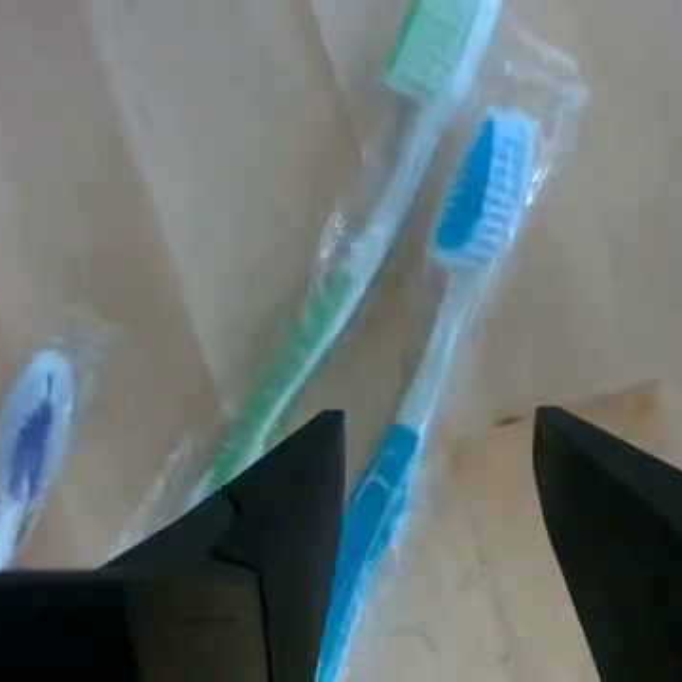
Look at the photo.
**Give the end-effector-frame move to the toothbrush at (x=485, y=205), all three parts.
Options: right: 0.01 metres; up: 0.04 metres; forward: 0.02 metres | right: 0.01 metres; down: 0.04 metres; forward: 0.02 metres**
right: 0.01 metres; up: 0.04 metres; forward: 0.02 metres

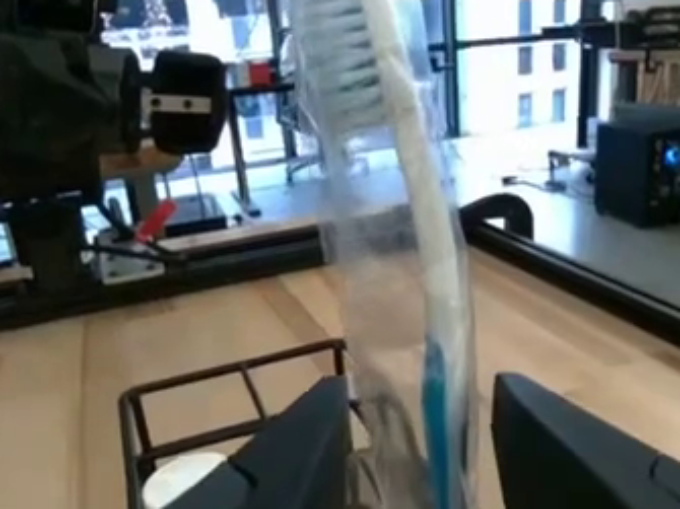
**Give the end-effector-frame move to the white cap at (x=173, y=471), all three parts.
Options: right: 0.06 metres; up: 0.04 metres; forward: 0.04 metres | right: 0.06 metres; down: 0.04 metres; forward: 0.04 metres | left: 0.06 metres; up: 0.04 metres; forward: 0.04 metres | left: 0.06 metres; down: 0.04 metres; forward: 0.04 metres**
left: 0.06 metres; down: 0.04 metres; forward: 0.04 metres

